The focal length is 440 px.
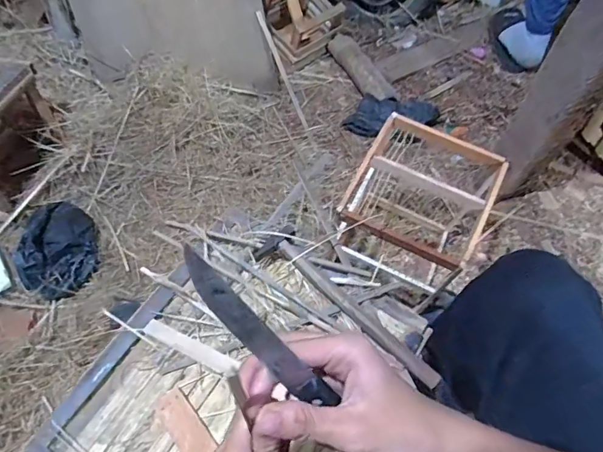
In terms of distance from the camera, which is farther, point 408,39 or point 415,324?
point 408,39

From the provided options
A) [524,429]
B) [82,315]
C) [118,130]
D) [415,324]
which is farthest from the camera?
[118,130]

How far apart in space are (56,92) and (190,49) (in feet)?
1.257

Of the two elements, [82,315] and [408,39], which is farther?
[408,39]

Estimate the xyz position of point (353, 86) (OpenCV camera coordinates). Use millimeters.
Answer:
(159, -426, 1339)

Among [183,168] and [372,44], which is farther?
[372,44]

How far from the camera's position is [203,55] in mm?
1235

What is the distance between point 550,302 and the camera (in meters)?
0.461

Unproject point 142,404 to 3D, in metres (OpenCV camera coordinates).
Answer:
(-0.192, 0.216, 0.530)

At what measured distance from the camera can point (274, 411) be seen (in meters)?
0.251

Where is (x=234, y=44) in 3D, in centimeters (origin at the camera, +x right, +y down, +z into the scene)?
(-18.9, -51.2, 123.3)

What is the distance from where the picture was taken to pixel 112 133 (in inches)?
44.64

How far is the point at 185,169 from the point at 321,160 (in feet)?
1.178

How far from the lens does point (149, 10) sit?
1148 millimetres

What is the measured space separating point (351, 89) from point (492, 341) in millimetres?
1001

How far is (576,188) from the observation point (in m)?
1.062

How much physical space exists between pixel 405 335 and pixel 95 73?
1.117 meters

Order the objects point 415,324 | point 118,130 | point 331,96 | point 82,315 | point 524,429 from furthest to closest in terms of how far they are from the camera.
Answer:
point 331,96
point 118,130
point 82,315
point 415,324
point 524,429

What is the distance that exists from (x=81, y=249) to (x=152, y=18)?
635 millimetres

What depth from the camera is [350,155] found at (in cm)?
118.6

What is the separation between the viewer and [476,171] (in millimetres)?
1035

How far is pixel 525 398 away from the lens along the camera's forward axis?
474 millimetres

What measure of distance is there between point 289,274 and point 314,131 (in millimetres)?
713
